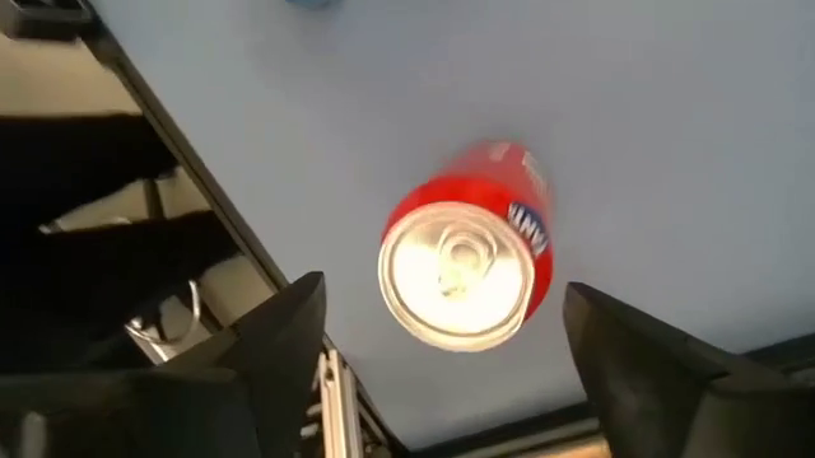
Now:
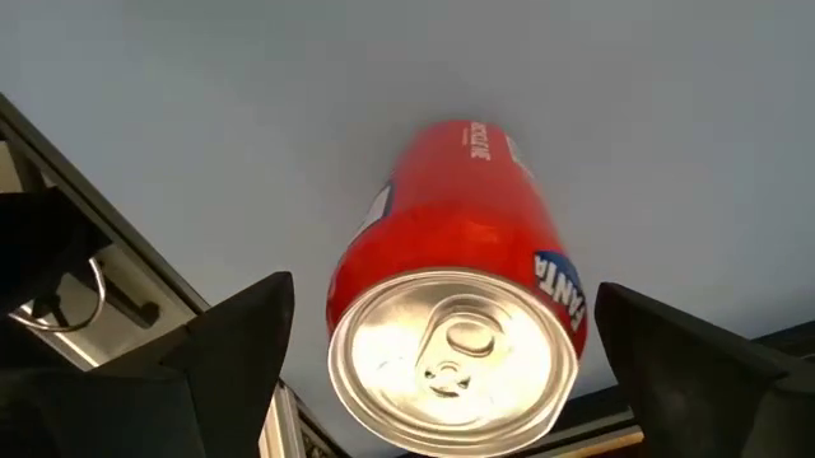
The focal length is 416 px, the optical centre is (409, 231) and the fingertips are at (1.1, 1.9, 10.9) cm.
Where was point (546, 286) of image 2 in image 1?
[515, 221]
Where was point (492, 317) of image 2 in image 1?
[479, 240]
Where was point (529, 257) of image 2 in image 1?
[506, 204]
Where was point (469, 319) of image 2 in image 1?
[465, 242]
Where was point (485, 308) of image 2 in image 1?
[475, 234]
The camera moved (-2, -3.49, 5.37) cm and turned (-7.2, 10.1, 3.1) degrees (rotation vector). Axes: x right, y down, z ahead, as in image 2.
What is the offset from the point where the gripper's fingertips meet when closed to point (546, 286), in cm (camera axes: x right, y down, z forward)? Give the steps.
Same point in image 1: (515, 221)
Lens distortion: small
Without the rotation = (515, 221) rotated by (7.2, -10.1, -3.1) degrees = (438, 165)
Shift in y = 165 - 286 = -121 px
Pixels from centre = 165 - 231 = -66 px
Depth = (focal length · move down - pixels from centre · move ahead) / shift = (416 · (-3.49) - (-66) · 5.37) / (-121) = (-1451.84 - (-354.42)) / (-121) = -1097.42 / (-121) = 9.1 cm
Right of the camera = (x - centre x) · depth / focal length = (546 - 409) · 9.1 / 416 = 3.0 cm
Down from the camera = (y - centre y) · depth / focal length = (286 - 231) · 9.1 / 416 = 1.2 cm
Offset = (right, down, depth) - fingertips = (3.0, 1.2, 9.1) - (1.1, 1.9, 10.9) = (1.9, -0.7, -1.8) cm
Would the fingertips close on that exact spot? maybe
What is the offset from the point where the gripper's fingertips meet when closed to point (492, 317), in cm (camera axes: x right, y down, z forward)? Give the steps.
Same point in image 1: (479, 240)
Lens distortion: small
Without the rotation = (479, 240) rotated by (7.2, -10.1, -3.1) degrees = (404, 186)
Shift in y = 186 - 317 = -131 px
Pixels from centre = 186 - 231 = -45 px
Depth = (focal length · move down - pixels from centre · move ahead) / shift = (416 · (-3.49) - (-45) · 5.37) / (-131) = (-1451.84 - (-241.65)) / (-131) = -1210.19 / (-131) = 9.2 cm
Right of the camera = (x - centre x) · depth / focal length = (492 - 409) · 9.2 / 416 = 1.8 cm
Down from the camera = (y - centre y) · depth / focal length = (317 - 231) · 9.2 / 416 = 1.9 cm
Offset = (right, down, depth) - fingertips = (1.8, 1.9, 9.2) - (1.1, 1.9, 10.9) = (0.7, 0.0, -1.7) cm
Would the fingertips close on that exact spot? yes
